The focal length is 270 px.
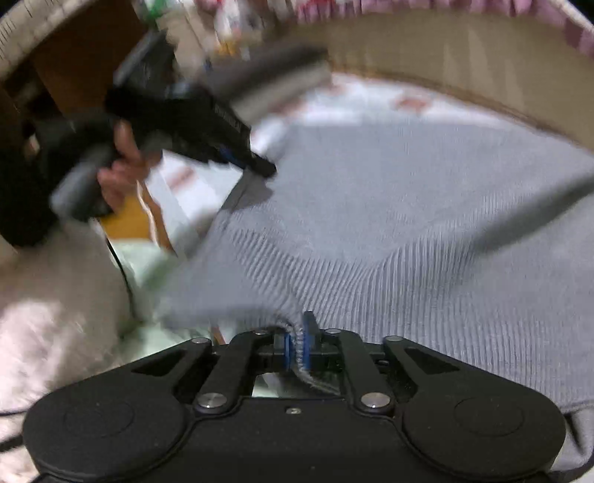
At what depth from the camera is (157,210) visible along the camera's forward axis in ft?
1.438

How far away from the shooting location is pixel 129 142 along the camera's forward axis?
0.167 meters

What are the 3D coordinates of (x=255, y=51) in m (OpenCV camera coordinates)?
(-0.116, -0.658, 0.691)

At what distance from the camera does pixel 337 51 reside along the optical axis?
1.889 ft

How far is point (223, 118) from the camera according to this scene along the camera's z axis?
181 mm

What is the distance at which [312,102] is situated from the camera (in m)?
0.537

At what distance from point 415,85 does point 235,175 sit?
0.429 metres

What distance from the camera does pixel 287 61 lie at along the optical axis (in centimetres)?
45.5

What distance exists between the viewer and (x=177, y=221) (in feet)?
1.288

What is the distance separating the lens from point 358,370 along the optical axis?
69 millimetres

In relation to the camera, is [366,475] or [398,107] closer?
[366,475]

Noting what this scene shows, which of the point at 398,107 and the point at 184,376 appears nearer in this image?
the point at 184,376

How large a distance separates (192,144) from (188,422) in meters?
0.212

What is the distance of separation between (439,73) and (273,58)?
1.115ft

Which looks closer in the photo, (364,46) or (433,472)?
(433,472)

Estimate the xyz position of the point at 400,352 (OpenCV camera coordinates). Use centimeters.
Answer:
(3.4, 3.0, 7.8)

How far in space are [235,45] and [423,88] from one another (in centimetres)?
57.5
